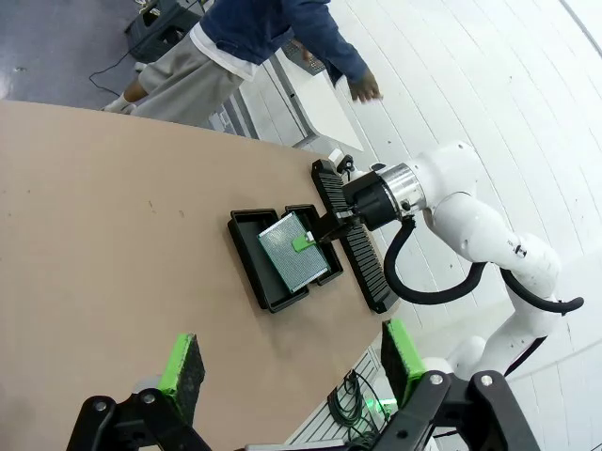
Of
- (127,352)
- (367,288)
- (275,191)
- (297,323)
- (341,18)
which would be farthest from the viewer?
(341,18)

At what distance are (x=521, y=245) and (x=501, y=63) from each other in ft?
5.523

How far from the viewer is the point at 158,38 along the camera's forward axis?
5.672 ft

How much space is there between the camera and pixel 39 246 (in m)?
0.303

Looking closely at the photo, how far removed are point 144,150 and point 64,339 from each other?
12.63 inches

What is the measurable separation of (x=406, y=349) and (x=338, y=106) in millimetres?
1651

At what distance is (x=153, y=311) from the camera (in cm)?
40.2

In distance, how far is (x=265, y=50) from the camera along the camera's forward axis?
1.088 m

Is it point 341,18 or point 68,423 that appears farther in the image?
point 341,18

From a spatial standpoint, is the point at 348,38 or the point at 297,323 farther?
the point at 348,38

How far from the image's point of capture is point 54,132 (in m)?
0.363

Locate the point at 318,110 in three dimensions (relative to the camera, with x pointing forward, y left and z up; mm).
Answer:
(1320, -72, 486)

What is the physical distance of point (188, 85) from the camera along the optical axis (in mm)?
1119

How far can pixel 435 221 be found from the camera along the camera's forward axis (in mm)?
541

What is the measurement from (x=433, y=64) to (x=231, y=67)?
1.340m

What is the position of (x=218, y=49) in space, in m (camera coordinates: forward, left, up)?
(1.045, 0.284, 0.629)

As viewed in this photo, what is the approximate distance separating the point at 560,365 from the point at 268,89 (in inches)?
109.37

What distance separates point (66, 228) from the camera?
341 millimetres

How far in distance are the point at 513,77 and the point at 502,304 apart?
1339 millimetres

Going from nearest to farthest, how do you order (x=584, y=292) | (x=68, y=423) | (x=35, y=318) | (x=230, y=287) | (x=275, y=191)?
(x=68, y=423) < (x=35, y=318) < (x=230, y=287) < (x=275, y=191) < (x=584, y=292)

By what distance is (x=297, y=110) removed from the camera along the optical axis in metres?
1.230

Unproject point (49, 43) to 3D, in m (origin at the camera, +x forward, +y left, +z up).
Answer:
(1.269, 1.360, 1.012)
